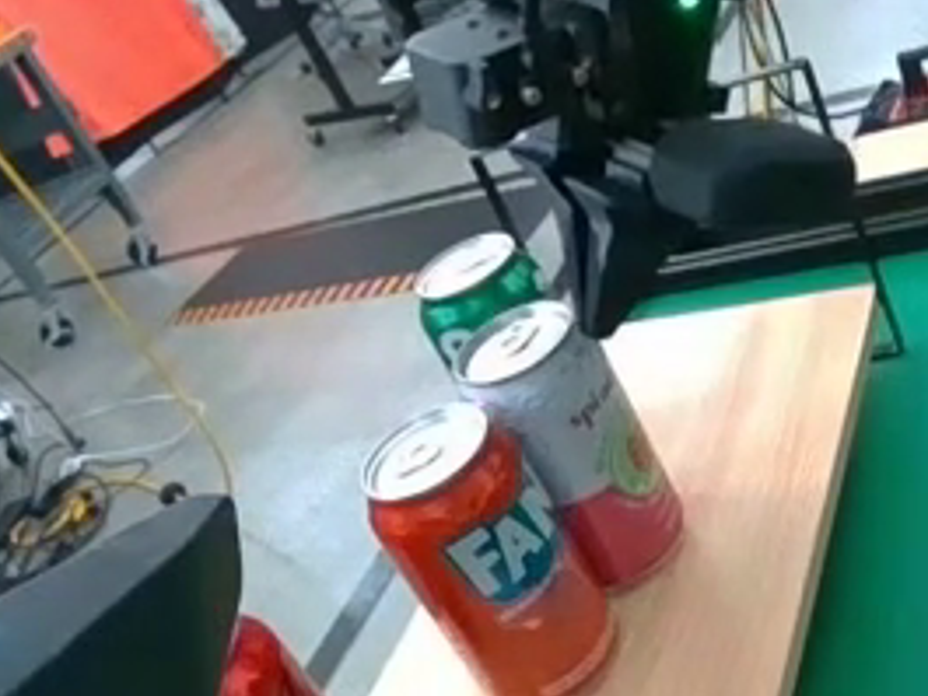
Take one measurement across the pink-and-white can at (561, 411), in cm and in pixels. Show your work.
Actual span ≈ 13.0 cm
Endpoints: (495, 318), (667, 560)
Apparent span = √((667 - 495)² + (560 - 318)²) = 297 px
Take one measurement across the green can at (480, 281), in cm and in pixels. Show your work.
Actual span ≈ 5.9 cm
Endpoints: (425, 324), (523, 250)
Apparent span = √((523 - 425)² + (324 - 250)²) = 123 px
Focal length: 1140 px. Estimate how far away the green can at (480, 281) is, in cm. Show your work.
Depth = focal length × actual span / apparent span = 1140 × 5.9 / 123 = 54.7 cm
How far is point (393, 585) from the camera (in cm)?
210.0
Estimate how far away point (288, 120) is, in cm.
524.7
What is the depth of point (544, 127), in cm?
41.8
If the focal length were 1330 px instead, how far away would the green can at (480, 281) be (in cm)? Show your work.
Depth = focal length × actual span / apparent span = 1330 × 5.9 / 123 = 63.8 cm
